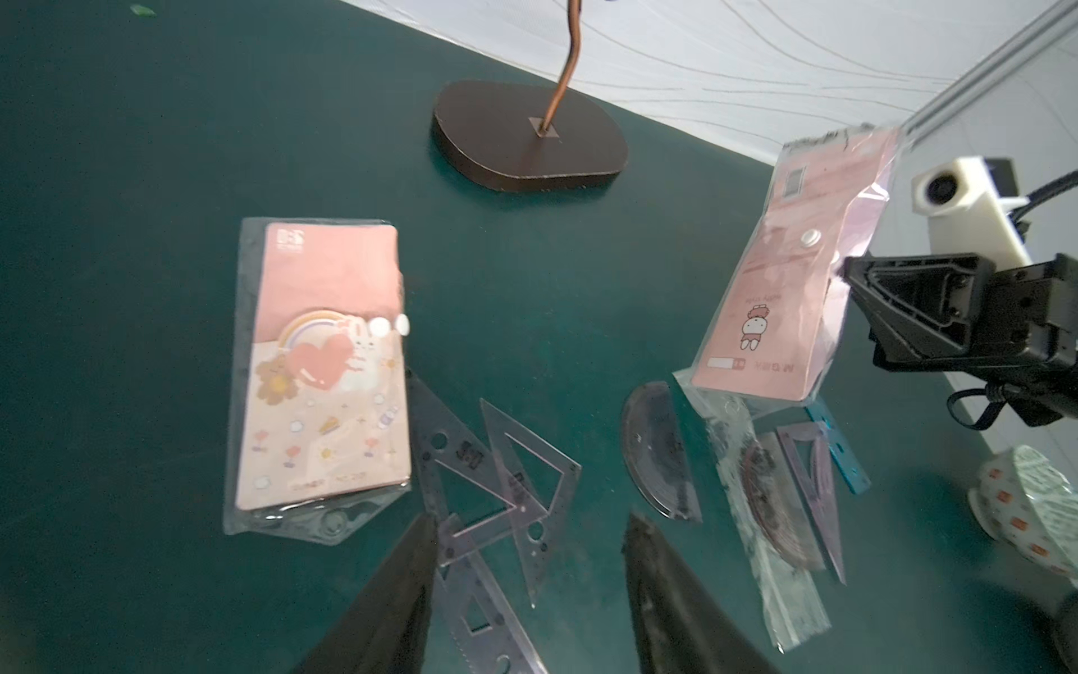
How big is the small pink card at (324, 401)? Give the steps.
Real span ≈ 15.8 cm
Endpoints: (323, 496), (327, 225)
Span in pixels = √((327 - 323)² + (496 - 225)²) = 271 px
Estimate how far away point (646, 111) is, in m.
0.507
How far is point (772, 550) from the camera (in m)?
0.277
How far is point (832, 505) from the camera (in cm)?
32.2
